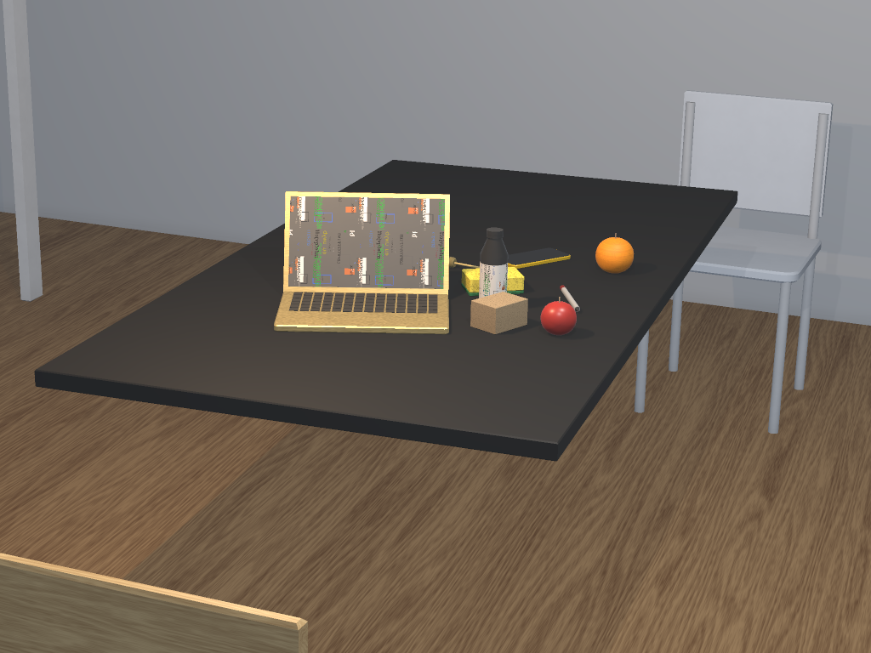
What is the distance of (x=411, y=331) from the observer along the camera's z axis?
2893mm

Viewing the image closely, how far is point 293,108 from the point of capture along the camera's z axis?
6117mm

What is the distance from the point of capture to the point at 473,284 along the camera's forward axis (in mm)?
3105

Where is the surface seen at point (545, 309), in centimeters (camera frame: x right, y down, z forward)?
(19.0, -3.0, 288.9)

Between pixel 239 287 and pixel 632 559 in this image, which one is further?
pixel 632 559

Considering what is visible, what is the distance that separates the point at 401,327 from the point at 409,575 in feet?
3.336

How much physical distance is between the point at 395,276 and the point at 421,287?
0.053 metres

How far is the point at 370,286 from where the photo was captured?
3081 millimetres

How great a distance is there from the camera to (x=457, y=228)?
358.0 centimetres

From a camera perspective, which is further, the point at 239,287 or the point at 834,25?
the point at 834,25

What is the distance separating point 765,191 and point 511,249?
161.8 cm

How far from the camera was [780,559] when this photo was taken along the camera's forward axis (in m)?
3.853

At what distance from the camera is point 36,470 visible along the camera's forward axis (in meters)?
4.265

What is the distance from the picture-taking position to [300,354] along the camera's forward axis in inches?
109.46

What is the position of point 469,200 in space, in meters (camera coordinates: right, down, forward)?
(0.078, -0.288, 3.819)

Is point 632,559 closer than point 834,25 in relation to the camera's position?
Yes

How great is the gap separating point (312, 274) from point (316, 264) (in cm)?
2.0

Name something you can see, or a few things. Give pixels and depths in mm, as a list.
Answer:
- laptop (366,263): 3084 mm
- bottle (493,264): 2992 mm
